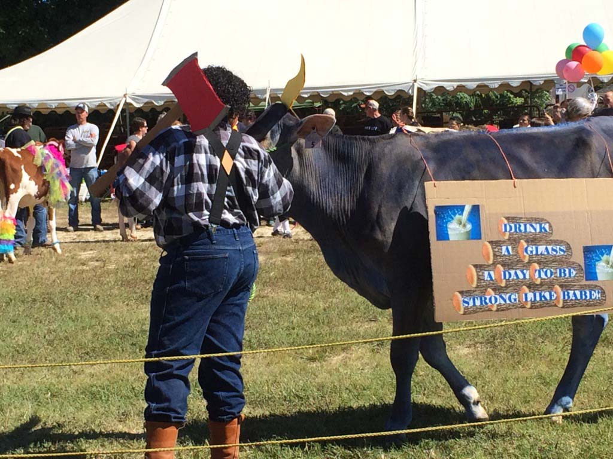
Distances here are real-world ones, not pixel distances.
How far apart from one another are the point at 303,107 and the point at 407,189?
1642cm

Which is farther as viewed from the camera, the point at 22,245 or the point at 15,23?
the point at 15,23

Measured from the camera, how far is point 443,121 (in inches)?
775

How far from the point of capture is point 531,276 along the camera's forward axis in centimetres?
424

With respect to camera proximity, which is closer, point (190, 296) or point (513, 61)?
point (190, 296)

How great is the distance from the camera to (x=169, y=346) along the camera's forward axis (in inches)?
138

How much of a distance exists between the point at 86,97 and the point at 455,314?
44.3 ft

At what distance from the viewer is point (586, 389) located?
523 centimetres

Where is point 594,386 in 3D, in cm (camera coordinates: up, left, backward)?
(-106, -193, -527)

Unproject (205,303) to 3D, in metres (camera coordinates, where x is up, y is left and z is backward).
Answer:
(-0.33, 0.45, -3.50)

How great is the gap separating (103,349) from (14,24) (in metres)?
23.7

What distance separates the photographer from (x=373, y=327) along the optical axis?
698 centimetres

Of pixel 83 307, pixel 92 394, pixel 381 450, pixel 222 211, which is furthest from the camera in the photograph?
pixel 83 307

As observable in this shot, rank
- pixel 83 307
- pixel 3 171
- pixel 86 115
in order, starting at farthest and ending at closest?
pixel 86 115, pixel 3 171, pixel 83 307

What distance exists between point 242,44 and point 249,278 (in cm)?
1349

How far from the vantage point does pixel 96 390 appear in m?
5.55

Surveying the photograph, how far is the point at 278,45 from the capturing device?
1622 cm

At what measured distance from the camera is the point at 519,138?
15.7ft

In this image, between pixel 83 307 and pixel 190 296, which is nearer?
pixel 190 296

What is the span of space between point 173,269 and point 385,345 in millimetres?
3362

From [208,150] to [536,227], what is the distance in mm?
1892

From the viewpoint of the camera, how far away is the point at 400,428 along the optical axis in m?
4.52

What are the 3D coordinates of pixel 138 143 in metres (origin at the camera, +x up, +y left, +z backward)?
(0.37, 0.73, -3.41)
